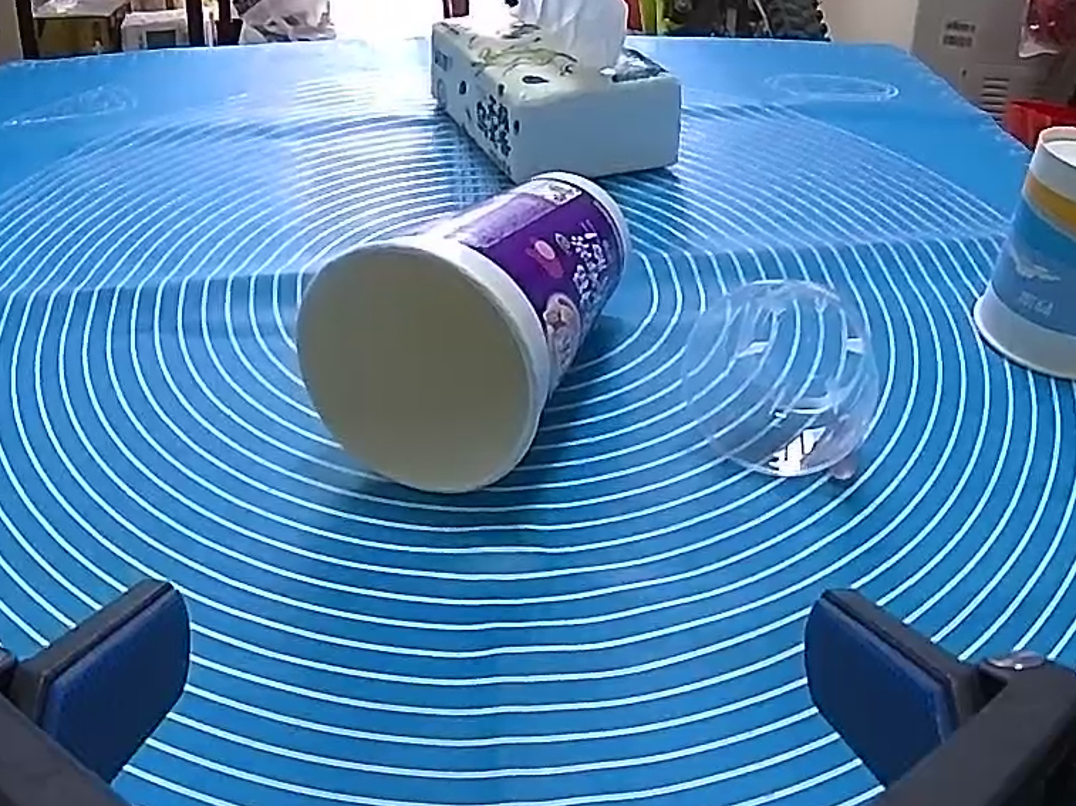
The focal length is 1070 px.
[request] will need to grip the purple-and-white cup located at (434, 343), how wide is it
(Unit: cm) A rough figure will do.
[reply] Somewhere near 7 cm.
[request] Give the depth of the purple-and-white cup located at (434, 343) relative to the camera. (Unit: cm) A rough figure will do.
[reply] The camera is 30 cm from the purple-and-white cup located at (434, 343).
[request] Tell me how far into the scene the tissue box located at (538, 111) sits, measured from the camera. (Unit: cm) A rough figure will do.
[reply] It's about 49 cm away.
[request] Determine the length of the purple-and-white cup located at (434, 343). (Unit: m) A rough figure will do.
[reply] 0.11 m or so.
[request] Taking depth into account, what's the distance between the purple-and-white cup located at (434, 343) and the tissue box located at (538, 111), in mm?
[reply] My estimate is 217 mm.
